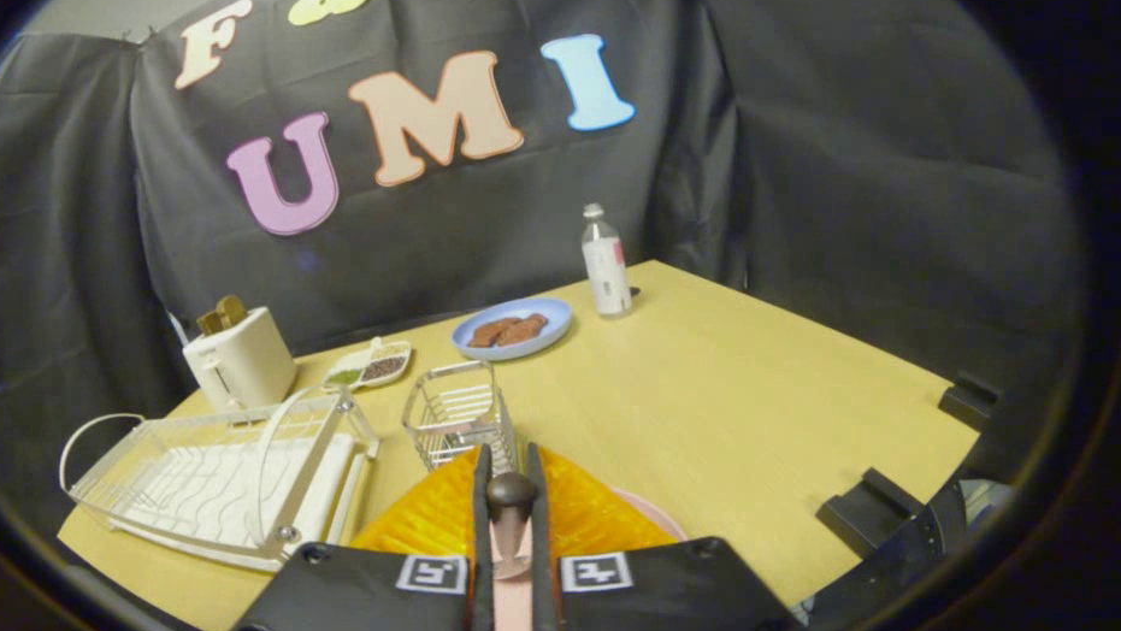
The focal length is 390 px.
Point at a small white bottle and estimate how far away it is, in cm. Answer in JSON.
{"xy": [597, 242], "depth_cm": 60.2}
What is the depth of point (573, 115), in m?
0.851
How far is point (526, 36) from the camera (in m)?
0.786
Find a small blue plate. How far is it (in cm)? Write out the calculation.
Position in the image: (518, 308)
Edge pixels: (454, 344), (572, 315)
Span in pixels = sqrt((572 - 454)^2 + (344 - 315)^2) = 122 px
Real span: about 21.1 cm
Distance = focal length * real span / span in pixels = 390 * 21.1 / 122 = 67.5 cm
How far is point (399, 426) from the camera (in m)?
0.483
